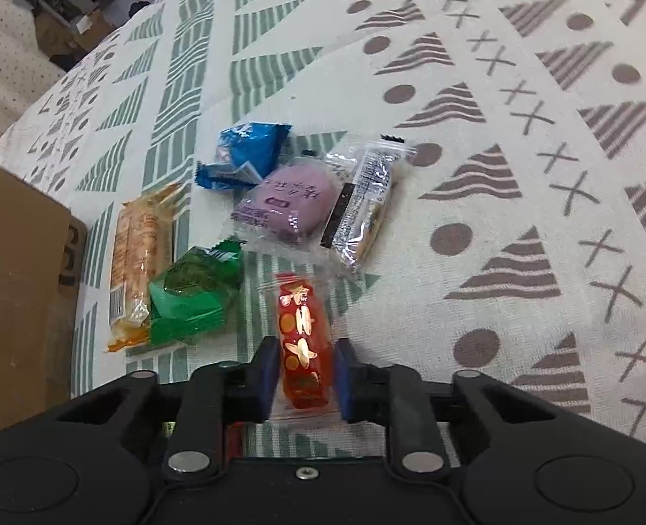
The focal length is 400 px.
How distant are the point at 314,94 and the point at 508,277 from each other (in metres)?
0.151

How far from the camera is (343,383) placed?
10.3cm

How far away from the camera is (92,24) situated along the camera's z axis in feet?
4.776

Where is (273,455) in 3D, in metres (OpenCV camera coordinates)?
(-0.020, 0.080, 0.150)

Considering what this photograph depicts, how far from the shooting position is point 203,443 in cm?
6.1

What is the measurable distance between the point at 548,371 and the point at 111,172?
1.056 ft

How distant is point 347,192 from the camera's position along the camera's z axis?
6.33 inches

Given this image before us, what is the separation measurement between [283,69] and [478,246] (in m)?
0.174

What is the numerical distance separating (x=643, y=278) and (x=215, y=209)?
0.209m

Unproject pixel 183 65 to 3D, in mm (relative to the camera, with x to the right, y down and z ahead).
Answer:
(-124, -176, 309)

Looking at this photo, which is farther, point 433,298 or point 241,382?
point 433,298

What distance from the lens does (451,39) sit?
0.192 m

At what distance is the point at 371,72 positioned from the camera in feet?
0.682

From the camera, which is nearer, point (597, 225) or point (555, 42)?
point (597, 225)

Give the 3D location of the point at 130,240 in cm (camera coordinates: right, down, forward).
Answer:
(-10.6, -1.2, 20.2)

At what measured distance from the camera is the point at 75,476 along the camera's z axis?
0.046 meters

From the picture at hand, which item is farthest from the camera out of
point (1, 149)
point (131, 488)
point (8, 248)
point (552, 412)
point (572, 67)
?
point (1, 149)

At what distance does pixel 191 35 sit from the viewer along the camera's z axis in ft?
1.075

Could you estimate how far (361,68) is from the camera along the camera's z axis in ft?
0.695

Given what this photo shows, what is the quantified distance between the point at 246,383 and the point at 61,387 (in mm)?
194

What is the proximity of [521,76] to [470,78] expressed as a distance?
1.08 inches

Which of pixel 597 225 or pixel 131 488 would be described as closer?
pixel 131 488

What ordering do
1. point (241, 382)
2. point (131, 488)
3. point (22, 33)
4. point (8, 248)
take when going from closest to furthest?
point (131, 488) < point (241, 382) < point (8, 248) < point (22, 33)
